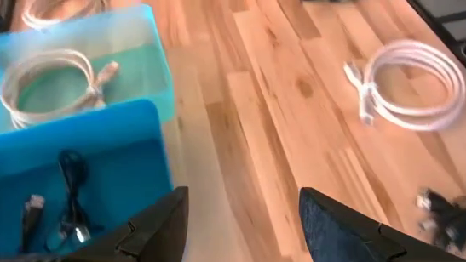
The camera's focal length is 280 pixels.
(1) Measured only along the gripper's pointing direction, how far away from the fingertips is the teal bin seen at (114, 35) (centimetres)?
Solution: The teal bin seen at (114, 35): 39.1 centimetres.
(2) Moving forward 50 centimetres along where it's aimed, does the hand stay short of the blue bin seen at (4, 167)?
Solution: no
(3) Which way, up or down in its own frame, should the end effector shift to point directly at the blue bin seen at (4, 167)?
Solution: Go down.
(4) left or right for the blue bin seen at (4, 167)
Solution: From what I can see, left.
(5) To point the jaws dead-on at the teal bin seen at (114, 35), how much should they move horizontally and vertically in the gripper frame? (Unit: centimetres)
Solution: Move the gripper 19.2 centimetres left and 8.8 centimetres up.
